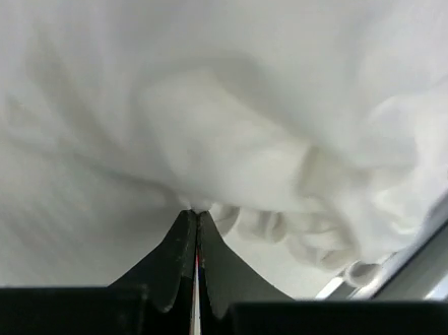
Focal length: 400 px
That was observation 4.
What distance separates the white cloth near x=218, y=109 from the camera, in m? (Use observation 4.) 0.144
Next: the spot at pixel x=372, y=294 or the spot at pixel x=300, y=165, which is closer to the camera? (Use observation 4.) spot at pixel x=300, y=165
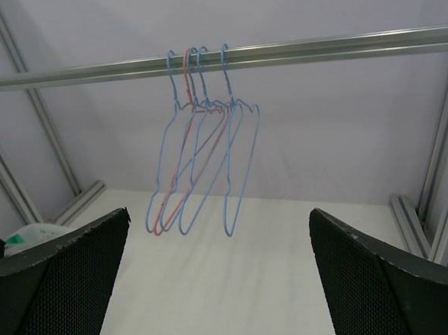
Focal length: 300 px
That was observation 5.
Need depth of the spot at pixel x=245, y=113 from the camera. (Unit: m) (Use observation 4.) 0.148
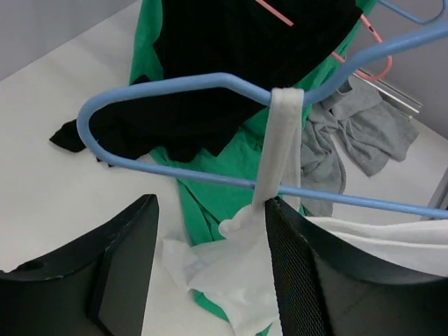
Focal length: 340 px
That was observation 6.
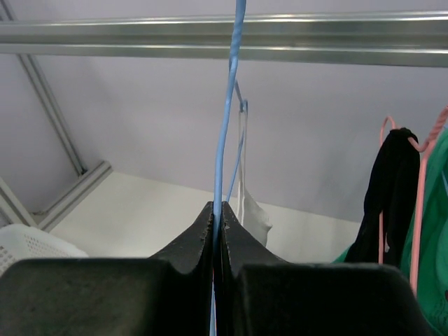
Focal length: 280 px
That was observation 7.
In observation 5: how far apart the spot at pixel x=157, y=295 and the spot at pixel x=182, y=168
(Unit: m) 0.430
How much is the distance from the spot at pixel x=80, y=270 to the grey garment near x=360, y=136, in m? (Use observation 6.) 0.636
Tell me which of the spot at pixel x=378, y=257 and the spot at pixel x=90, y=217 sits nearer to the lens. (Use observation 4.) spot at pixel x=90, y=217
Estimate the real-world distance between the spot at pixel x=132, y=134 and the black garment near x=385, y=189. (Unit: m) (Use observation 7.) 0.659
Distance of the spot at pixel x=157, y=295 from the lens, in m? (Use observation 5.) 0.695
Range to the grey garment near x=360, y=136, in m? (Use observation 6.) 0.636
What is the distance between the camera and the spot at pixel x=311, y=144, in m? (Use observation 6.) 0.576
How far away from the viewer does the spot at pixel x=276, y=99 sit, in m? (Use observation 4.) 0.146
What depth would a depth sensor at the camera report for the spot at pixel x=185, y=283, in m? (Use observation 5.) 0.715
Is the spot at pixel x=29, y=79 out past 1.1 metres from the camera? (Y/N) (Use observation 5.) N
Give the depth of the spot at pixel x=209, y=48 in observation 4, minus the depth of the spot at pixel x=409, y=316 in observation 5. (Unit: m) 0.072
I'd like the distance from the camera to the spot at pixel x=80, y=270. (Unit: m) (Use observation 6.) 0.070
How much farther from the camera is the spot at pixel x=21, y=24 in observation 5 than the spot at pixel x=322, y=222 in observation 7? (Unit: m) 0.190
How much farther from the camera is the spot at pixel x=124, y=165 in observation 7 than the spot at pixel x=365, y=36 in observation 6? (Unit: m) 0.215
